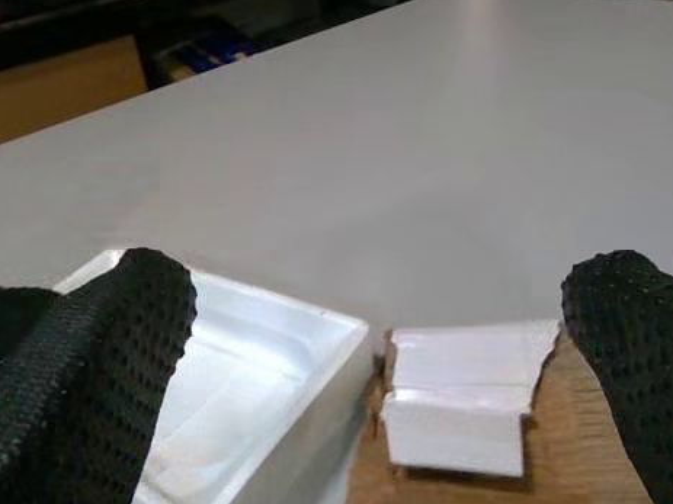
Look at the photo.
i need the depth for pixel [117, 356]
Answer in a sentence.
From where the picture was taken, pixel [117, 356] is about 7.5 cm away.
How much extra depth does the torn white scrap at [462, 392] have over pixel [496, 468]? Answer in a sentence.
Behind pixel [496, 468], at a greater camera distance, sits the torn white scrap at [462, 392], by 2.7 cm.
Compare the depth of pixel [259, 234] and pixel [329, 472]. Which is farther? Answer in a sentence.
Between pixel [259, 234] and pixel [329, 472], the greater distance from the camera belongs to pixel [259, 234].
Distance of pixel [117, 356] relative to the torn white scrap at [462, 392]? Answer in a sentence.
Measured in 3D, the distance from the torn white scrap at [462, 392] to pixel [117, 356] is 15.1 cm.
Tell me: pixel [666, 407] or pixel [355, 314], which is nearer the camera? Answer in a sentence.
Looking at pixel [666, 407] and pixel [355, 314], what sits nearer the lens is pixel [666, 407].
Depth to pixel [300, 497], please. Answer in a sentence.
The camera is separated from pixel [300, 497] by 19.6 cm.
Give an estimate of the distance between pixel [355, 314] and pixel [496, 468]. Answer in a sentence.
The distance of pixel [355, 314] from pixel [496, 468] is about 10.4 cm.
how far between pixel [300, 497] and pixel [666, 407]
Answer in a sentence.
Measured in 3D, the distance from pixel [300, 497] to pixel [666, 407] is 14.5 cm.
